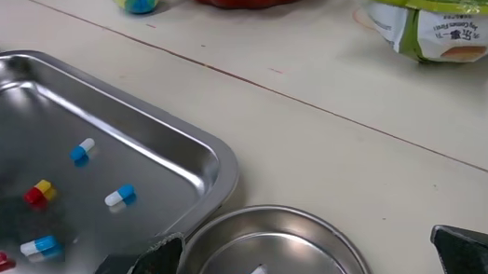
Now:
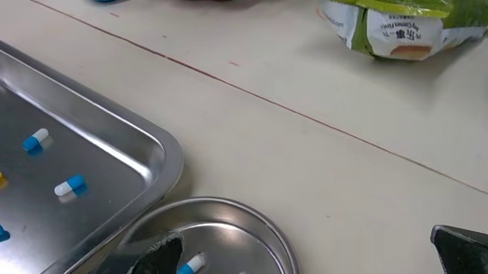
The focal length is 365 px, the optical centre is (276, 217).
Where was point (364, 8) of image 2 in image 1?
[415, 10]
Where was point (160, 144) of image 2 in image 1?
[213, 152]
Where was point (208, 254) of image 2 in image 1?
[270, 266]
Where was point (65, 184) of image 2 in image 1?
[116, 193]
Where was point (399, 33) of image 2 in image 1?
[453, 33]
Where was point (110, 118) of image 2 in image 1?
[158, 127]
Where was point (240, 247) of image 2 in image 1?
[304, 258]
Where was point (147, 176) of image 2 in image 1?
[200, 185]
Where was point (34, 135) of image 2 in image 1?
[81, 145]
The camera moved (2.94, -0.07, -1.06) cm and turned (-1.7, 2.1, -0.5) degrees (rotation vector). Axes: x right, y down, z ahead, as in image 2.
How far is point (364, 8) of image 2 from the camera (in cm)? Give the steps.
Match in image 1: (415, 10)
Lens distortion: small
Corrected for the turn = (415, 10) rotated by (1.7, -2.1, 0.5) degrees = (404, 0)
Parallax in x = 404 − 364 = 40 px
Pixels from centre = 404 − 276 = 128 px
Depth = (focal length × move right − pixels from centre × move ahead) / parallax = (365 × 2.94 − 128 × (-1.06)) / 40 = (1073.1 − (-135.68)) / 40 = 1208.78 / 40 = 30.2 cm
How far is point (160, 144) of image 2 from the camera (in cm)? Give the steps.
Match in image 1: (213, 152)
Lens distortion: small
Corrected for the turn = (213, 152) rotated by (1.7, -2.1, 0.5) degrees = (199, 140)
Parallax in x = 199 − 160 = 39 px
Pixels from centre = 199 − 276 = -77 px
Depth = (focal length × move right − pixels from centre × move ahead) / parallax = (365 × 2.94 − (-77) × (-1.06)) / 39 = (1073.1 − 81.62) / 39 = 991.48 / 39 = 25.4 cm
